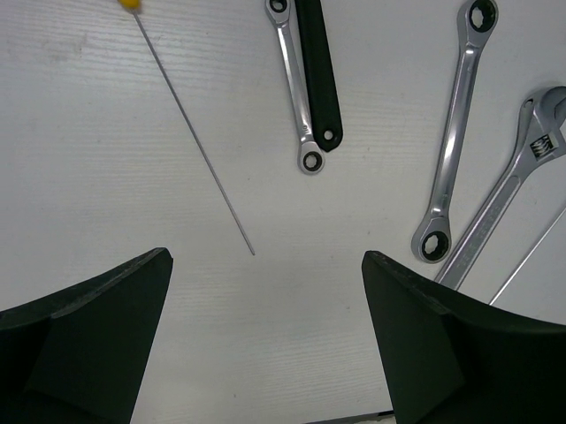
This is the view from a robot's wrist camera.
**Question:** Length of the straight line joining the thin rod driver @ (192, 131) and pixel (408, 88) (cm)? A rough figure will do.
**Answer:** 18 centimeters

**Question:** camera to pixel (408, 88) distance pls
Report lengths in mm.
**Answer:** 289 millimeters

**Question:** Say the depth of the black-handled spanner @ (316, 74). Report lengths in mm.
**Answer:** 263 millimeters

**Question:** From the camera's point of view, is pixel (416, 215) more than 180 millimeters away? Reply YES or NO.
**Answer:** YES

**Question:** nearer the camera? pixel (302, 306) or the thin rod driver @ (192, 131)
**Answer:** The thin rod driver @ (192, 131)

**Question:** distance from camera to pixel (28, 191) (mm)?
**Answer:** 243 millimeters

